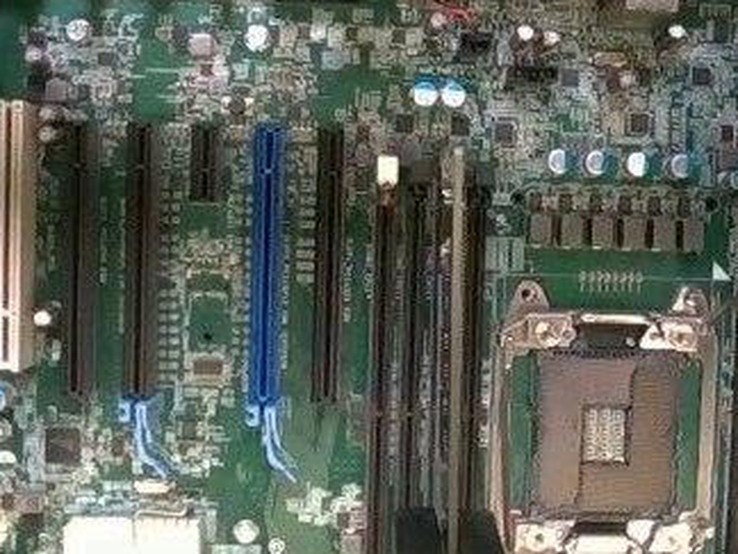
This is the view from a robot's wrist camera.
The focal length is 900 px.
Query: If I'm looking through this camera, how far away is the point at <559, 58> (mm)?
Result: About 300 millimeters from the camera.
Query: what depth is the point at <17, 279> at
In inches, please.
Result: 11.1 inches or so.
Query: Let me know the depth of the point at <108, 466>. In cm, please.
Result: The camera is 30.3 centimeters from the point at <108, 466>.
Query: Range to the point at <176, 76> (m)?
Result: The point at <176, 76> sits about 0.297 meters away.
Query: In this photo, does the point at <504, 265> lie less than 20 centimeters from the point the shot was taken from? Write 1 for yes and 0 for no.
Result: 0
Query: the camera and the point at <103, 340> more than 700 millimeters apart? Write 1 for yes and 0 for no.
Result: 0
